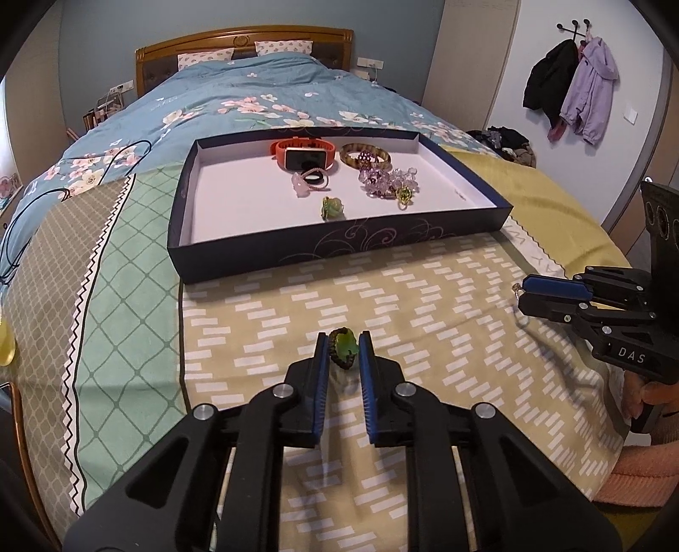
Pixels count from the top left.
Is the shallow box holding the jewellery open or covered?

The box is open, with no lid over it.

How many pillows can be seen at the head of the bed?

There are two pillows at the head of the bed.

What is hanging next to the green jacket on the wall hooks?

The jacket is black, not green; a light purple one hangs next to it.

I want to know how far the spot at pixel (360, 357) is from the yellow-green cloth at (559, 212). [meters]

Close to 0.444m.

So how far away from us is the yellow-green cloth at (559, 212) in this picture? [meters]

The depth is 0.322m.

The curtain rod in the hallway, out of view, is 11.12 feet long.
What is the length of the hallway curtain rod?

11.12 feet

